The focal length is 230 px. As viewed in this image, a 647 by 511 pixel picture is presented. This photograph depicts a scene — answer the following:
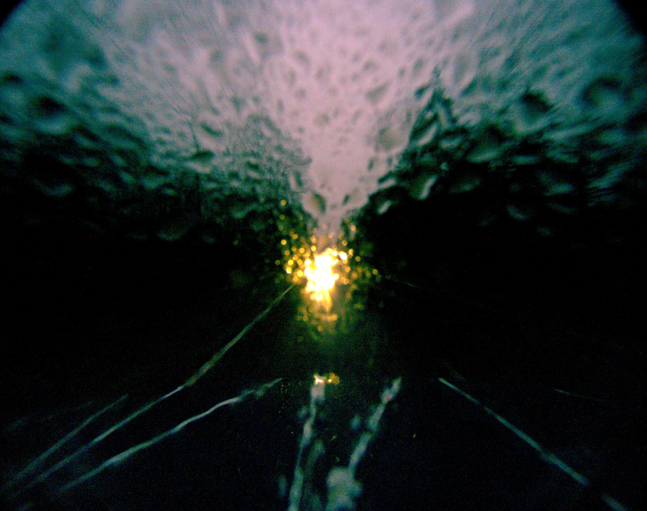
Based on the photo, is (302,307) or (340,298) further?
(340,298)

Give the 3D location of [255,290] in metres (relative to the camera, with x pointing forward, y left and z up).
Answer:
(13.20, 3.86, -1.98)

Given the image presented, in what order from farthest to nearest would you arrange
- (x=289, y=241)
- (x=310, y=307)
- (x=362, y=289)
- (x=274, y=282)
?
(x=289, y=241) → (x=274, y=282) → (x=362, y=289) → (x=310, y=307)

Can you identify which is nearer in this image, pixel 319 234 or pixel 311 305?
pixel 311 305

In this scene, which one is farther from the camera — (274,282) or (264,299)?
(274,282)

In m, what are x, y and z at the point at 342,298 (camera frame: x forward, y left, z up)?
(9.42, -0.77, -1.73)

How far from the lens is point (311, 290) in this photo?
39.7ft

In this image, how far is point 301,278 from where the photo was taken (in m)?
18.3

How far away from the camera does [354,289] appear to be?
474 inches

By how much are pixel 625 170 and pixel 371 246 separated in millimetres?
48645

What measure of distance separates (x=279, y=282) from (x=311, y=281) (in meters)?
2.31

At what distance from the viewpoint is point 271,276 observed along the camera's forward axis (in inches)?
897

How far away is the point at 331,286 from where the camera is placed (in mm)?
13285

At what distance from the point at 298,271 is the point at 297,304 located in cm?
2183

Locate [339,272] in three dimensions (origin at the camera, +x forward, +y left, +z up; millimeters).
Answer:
(24279, -1625, -1793)

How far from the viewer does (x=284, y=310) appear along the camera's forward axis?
24.5ft

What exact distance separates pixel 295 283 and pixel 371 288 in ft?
17.1

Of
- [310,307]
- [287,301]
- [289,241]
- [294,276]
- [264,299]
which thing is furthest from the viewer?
[289,241]

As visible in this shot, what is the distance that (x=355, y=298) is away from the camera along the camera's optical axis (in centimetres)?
925

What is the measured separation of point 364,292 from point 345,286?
2520 millimetres

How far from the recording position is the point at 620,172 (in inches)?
522

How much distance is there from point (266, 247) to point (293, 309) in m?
34.8

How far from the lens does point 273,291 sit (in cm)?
1210
